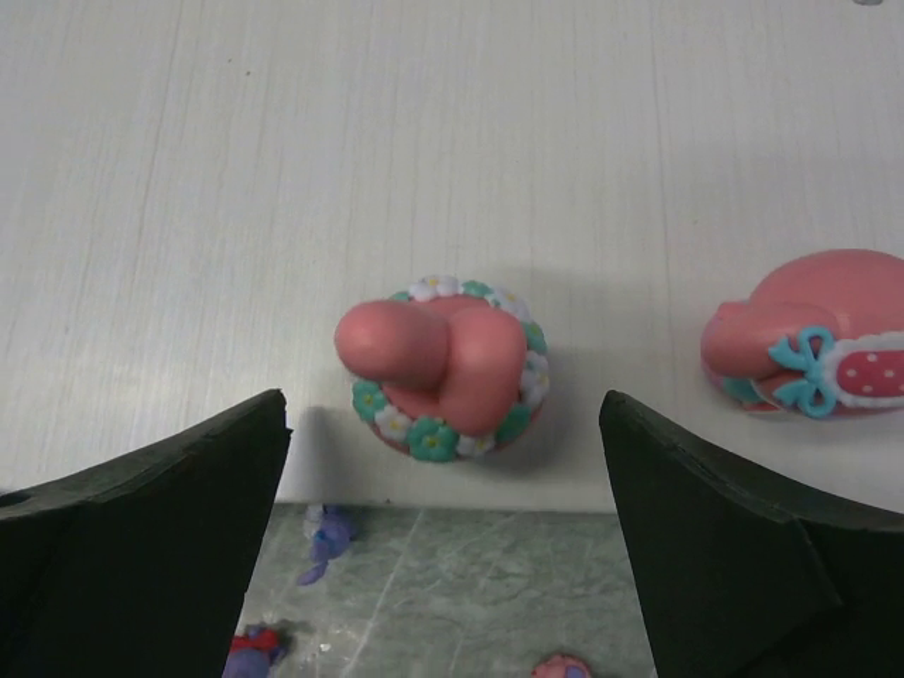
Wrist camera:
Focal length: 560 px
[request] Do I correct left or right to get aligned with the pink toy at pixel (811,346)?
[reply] right
